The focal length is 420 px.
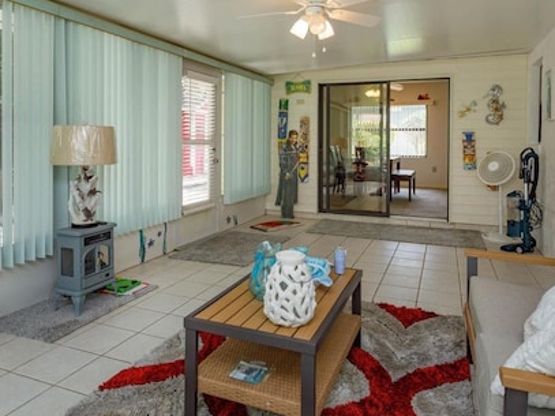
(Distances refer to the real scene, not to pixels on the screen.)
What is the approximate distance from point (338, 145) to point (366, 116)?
669mm

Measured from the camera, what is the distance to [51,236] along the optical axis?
336cm

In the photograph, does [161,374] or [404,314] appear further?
[404,314]

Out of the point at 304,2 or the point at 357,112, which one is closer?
the point at 304,2

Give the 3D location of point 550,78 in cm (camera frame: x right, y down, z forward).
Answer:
(290, -139, 451)

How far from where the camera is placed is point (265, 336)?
1750mm

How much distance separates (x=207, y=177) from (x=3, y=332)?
10.8 ft

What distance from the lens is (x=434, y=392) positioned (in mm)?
2182

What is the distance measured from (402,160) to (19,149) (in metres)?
9.71

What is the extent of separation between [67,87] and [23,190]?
954 millimetres

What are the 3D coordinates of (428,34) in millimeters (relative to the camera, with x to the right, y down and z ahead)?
(1679, -1934, 4634)

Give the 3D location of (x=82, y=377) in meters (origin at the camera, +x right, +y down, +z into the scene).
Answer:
(-1.07, 0.92, 2.32)

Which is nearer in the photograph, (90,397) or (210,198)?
(90,397)

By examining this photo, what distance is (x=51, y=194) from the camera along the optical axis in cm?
330

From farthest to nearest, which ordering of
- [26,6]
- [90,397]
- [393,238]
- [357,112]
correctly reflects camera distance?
[357,112]
[393,238]
[26,6]
[90,397]

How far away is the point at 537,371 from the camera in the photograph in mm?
1245

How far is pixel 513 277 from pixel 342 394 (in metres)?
2.70

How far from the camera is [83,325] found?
2965mm

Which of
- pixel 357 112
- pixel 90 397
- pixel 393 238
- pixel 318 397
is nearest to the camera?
pixel 318 397

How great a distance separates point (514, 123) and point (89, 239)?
5720 millimetres

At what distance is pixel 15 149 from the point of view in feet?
9.84

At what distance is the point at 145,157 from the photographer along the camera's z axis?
4.34 m

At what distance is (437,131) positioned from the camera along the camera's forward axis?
35.1 ft
